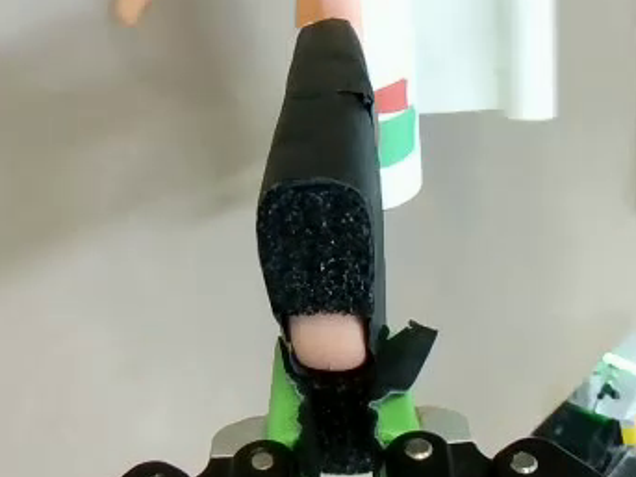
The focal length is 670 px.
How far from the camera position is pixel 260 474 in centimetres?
10.4

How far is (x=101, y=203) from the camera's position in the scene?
27.7 cm

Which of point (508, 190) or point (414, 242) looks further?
point (508, 190)

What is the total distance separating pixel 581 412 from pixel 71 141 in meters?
0.884

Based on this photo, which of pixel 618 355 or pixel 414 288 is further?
pixel 618 355

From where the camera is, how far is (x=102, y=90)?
265 millimetres

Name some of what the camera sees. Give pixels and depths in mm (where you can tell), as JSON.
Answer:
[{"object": "orange scrap", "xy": [128, 2], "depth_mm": 262}, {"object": "roller", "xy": [364, 95]}]

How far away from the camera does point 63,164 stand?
26.2cm

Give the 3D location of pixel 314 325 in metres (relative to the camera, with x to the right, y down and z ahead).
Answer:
(-0.001, 0.016, 0.119)

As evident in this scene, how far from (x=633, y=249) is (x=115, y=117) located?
0.611 m

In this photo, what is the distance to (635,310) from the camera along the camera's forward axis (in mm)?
741

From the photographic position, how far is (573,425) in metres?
0.929

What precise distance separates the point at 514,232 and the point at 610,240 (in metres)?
0.198

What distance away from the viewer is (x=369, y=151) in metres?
0.126

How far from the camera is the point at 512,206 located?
1.615 ft

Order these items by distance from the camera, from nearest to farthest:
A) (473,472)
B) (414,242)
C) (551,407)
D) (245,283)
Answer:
(473,472) → (245,283) → (414,242) → (551,407)

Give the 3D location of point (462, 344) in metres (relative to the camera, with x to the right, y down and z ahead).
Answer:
(0.108, 0.080, 0.490)

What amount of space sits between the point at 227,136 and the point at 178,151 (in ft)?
0.088
